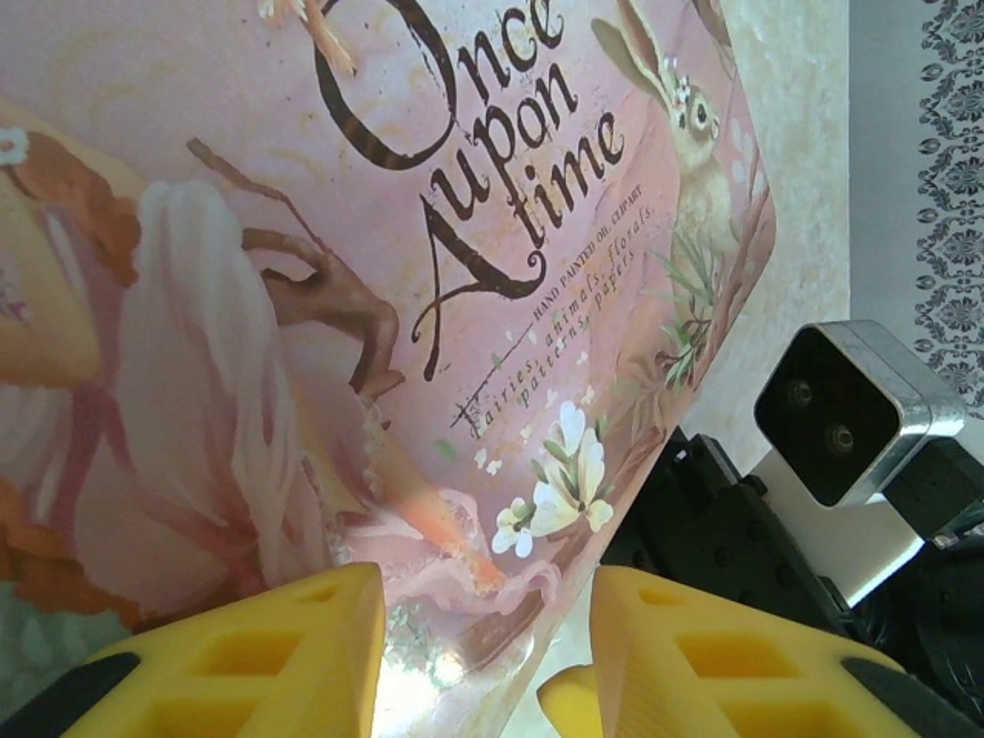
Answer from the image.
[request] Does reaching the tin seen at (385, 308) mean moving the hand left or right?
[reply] Left
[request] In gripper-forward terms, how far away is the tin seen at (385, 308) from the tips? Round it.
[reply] Approx. 2 centimeters
